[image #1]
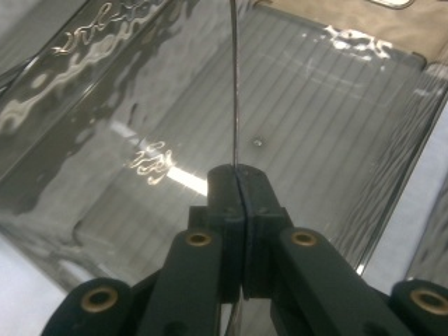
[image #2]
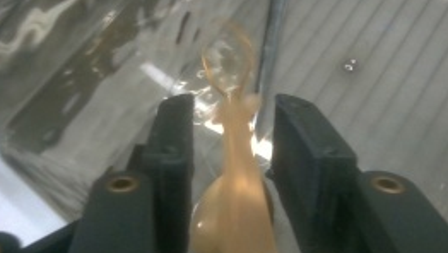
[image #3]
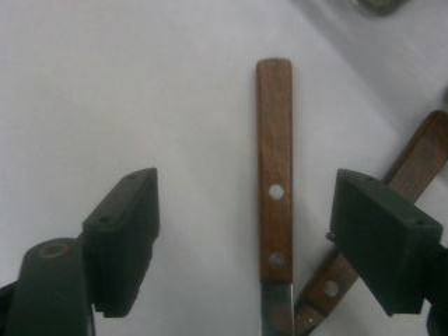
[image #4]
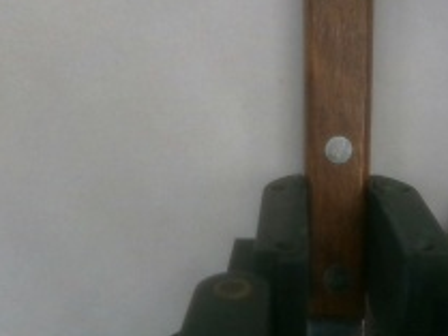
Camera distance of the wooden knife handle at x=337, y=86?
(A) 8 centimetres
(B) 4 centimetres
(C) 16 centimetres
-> (A)
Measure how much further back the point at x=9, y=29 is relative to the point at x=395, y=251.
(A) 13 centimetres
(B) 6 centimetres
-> (B)
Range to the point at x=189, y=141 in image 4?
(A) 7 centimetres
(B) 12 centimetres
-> (B)
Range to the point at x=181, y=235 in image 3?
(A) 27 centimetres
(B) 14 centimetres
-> (B)
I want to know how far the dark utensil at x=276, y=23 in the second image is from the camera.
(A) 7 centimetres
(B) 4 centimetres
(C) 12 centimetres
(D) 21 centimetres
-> (D)
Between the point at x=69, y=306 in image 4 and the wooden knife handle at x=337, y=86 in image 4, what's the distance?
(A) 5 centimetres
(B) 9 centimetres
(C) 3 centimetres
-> (B)
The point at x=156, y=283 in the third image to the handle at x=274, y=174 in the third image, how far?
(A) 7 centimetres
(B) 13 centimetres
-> (A)
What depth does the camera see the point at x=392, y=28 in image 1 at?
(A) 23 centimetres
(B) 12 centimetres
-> (A)
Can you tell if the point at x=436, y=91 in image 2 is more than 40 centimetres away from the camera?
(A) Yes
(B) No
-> (B)
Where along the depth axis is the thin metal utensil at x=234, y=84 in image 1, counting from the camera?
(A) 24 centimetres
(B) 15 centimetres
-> (A)
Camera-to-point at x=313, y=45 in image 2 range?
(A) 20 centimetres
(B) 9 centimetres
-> (A)
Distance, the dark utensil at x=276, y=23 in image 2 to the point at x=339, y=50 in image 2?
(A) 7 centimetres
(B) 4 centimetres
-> (B)
